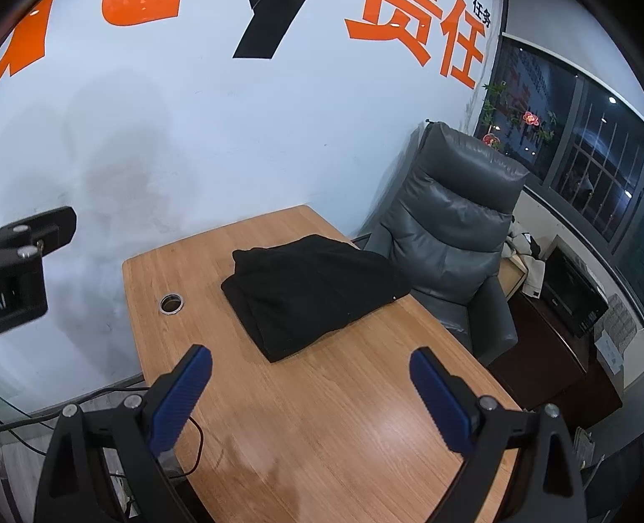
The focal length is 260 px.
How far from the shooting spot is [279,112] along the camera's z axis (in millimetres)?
640

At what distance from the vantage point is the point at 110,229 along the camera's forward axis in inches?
19.97

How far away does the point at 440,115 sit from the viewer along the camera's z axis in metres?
1.073

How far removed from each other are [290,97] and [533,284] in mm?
1437

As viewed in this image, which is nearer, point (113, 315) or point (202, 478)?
point (202, 478)

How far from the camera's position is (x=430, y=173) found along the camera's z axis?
1012mm

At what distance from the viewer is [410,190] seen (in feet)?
3.556

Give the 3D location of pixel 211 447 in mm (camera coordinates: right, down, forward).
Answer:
(-202, 340, 353)

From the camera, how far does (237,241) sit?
2.522ft

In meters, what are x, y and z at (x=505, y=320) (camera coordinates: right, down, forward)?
(0.787, 0.235, 0.878)

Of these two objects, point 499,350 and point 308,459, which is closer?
point 308,459

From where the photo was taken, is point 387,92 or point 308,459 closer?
point 308,459

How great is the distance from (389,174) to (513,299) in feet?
3.187

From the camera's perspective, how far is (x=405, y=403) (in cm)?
48.1

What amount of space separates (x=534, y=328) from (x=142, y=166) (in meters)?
1.816

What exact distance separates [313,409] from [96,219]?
684mm

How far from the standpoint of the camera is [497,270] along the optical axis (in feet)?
3.516

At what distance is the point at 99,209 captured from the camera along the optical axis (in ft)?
1.488

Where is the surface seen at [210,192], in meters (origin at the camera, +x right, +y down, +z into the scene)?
(-0.312, -0.200, 0.667)

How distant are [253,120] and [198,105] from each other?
164 mm

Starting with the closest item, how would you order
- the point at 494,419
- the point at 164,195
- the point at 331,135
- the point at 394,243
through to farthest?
the point at 494,419, the point at 164,195, the point at 331,135, the point at 394,243

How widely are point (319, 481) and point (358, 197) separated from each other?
1017mm

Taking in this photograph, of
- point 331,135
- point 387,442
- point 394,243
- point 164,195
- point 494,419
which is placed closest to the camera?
point 494,419
